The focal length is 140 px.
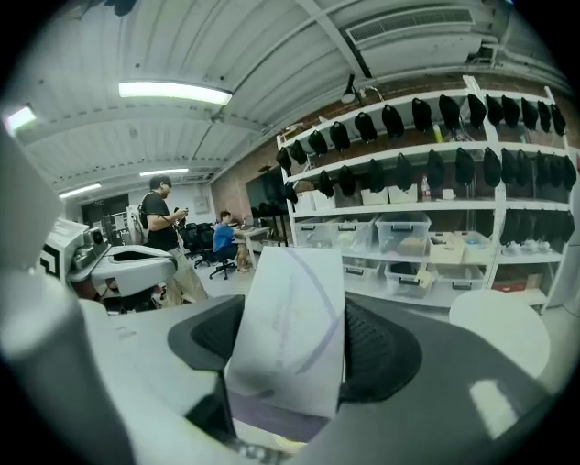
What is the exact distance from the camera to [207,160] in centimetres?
351.7

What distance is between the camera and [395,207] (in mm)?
933

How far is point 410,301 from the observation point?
94.3 cm

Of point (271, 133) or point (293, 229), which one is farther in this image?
point (271, 133)

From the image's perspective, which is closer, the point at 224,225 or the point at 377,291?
the point at 377,291

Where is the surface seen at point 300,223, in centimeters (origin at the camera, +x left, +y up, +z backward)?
(-13.4, 11.2, -167.5)

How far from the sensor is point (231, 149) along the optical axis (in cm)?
333.3

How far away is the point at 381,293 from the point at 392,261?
12.93 inches

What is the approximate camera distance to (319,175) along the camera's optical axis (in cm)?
143.3

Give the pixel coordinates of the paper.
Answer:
(294,309)

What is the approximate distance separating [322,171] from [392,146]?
0.940 metres

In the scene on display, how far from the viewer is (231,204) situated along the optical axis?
4.169 meters

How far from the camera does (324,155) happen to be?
1.801m

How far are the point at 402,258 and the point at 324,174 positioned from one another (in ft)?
3.295

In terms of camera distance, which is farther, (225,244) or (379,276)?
(225,244)

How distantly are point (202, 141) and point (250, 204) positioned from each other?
6.344 feet

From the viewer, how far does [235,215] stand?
4.162m

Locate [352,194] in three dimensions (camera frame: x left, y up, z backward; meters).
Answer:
(-0.561, 0.338, -1.157)
